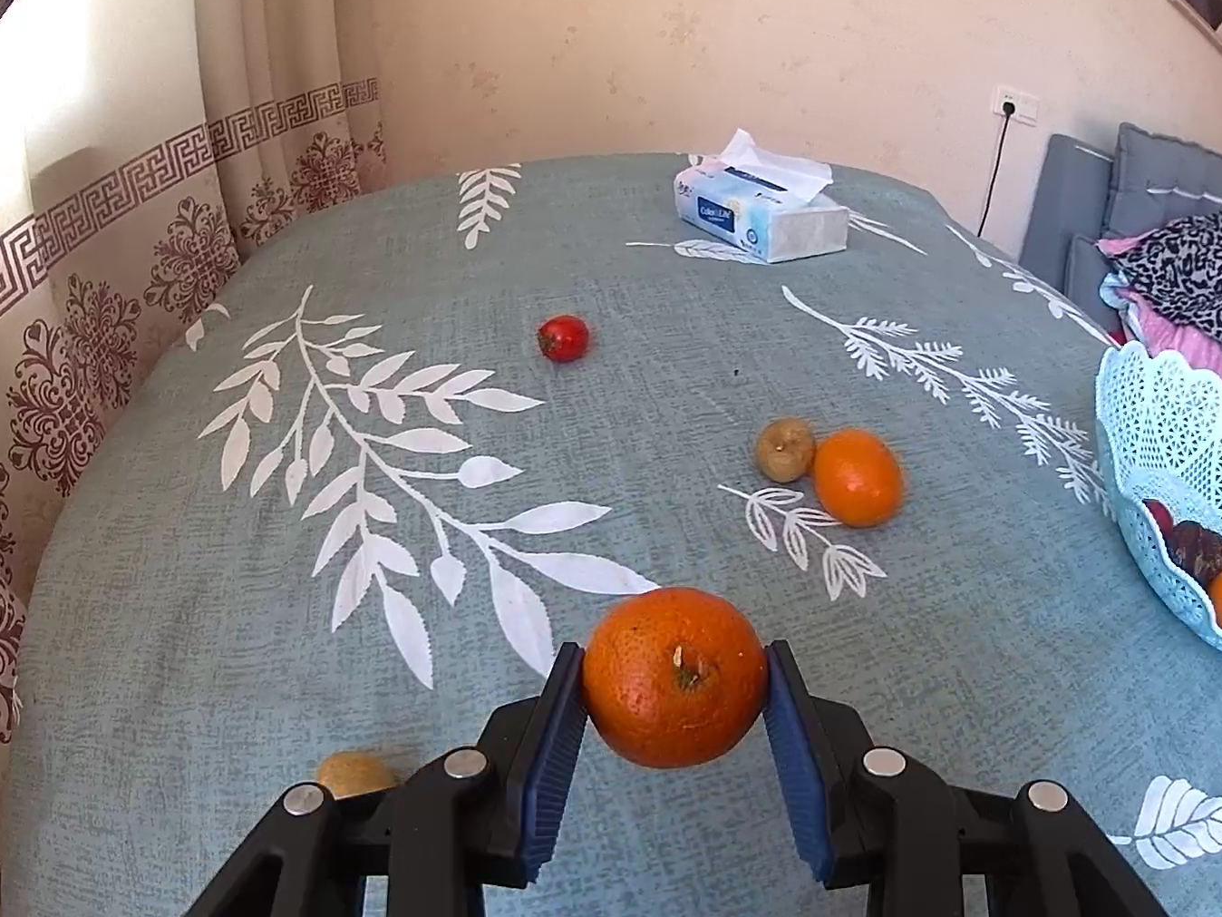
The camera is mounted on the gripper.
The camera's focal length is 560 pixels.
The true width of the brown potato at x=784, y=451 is 3 centimetres.
